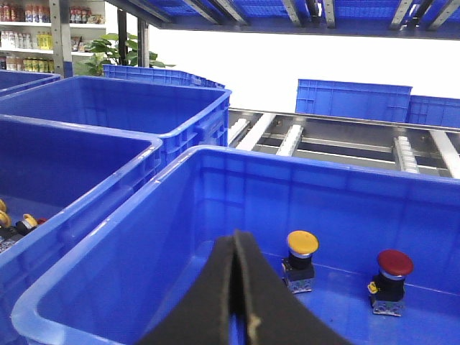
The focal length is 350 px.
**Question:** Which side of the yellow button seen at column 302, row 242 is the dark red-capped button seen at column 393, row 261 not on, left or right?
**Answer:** left

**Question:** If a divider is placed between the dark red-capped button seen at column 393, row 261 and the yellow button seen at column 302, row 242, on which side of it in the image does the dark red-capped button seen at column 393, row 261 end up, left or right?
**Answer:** right

